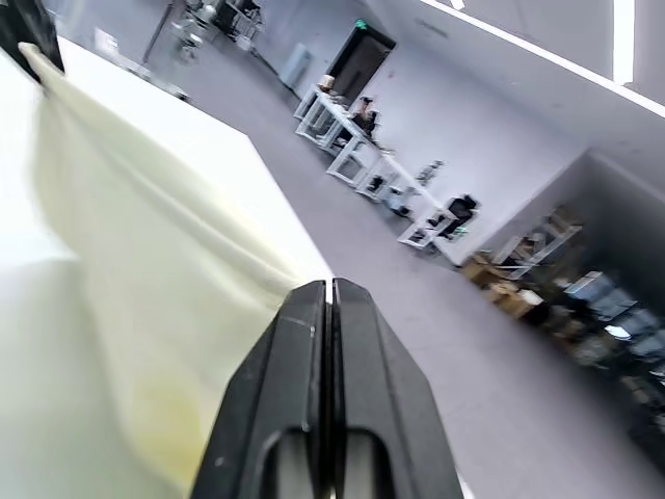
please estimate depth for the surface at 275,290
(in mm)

115 mm

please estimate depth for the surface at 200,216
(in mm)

136 mm

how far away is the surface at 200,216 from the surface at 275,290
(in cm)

5.2 cm

